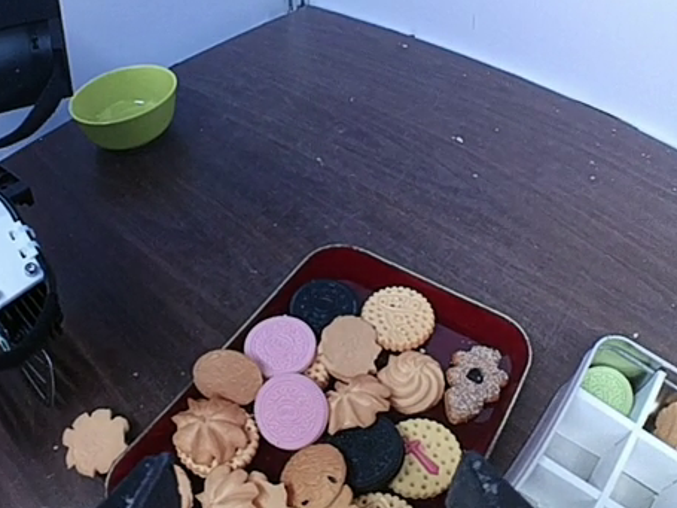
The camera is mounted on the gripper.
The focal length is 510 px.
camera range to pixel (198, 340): 33 centimeters
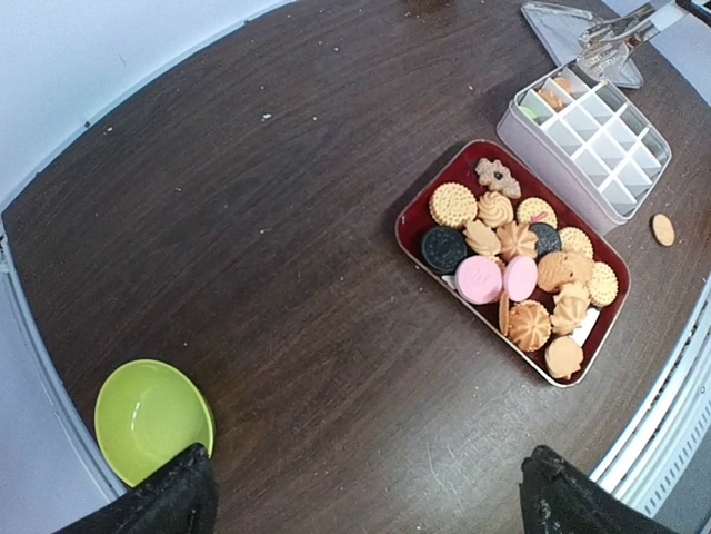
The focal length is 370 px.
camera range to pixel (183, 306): 33 centimeters
